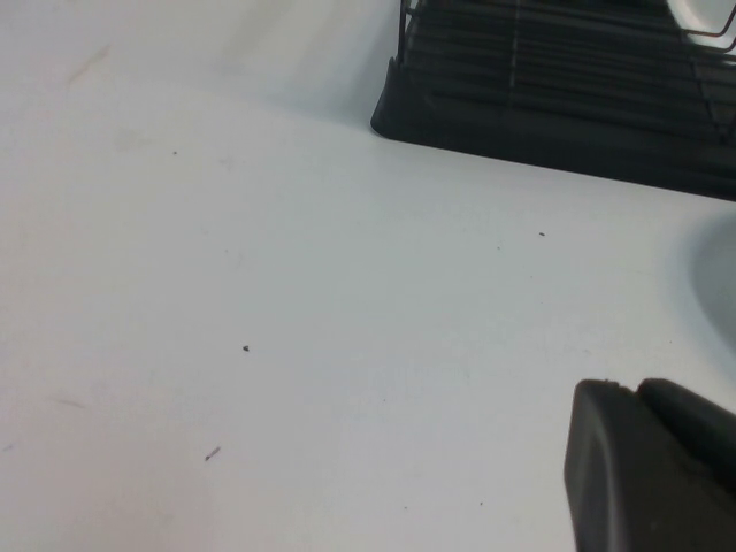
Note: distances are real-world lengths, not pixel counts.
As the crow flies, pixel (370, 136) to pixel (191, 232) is 5 inches.
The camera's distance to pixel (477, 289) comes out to 13 inches.
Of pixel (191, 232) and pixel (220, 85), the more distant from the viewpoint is pixel (220, 85).
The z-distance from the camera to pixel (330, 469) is 10 inches.
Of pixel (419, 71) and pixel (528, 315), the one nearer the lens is pixel (528, 315).
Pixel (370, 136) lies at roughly 17 inches from the camera.
